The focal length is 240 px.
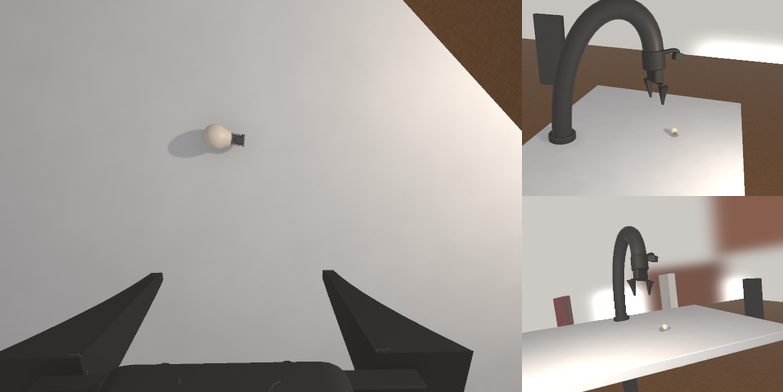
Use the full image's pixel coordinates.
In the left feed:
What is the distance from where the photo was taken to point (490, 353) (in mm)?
371

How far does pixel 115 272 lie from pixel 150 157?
0.444 ft

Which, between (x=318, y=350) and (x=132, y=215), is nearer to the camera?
(x=132, y=215)

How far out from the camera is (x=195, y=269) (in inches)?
11.32

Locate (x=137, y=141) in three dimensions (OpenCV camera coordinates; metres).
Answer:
(-0.129, -0.057, 0.255)

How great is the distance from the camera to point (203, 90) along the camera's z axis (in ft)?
0.834

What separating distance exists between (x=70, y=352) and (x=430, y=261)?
383mm

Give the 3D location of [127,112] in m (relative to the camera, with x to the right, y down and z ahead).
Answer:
(-0.135, -0.085, 0.249)

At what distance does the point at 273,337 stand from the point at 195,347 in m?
0.099

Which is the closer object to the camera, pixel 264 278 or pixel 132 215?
pixel 132 215

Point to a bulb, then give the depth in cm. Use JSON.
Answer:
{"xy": [221, 138], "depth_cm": 24.1}

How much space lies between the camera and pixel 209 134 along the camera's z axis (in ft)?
0.783

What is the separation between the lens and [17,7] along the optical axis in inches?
8.74

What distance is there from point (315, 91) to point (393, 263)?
0.780 feet

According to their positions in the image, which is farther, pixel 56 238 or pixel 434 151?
pixel 434 151

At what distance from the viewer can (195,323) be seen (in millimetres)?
300

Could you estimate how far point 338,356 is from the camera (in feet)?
1.102

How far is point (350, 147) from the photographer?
28.5 centimetres
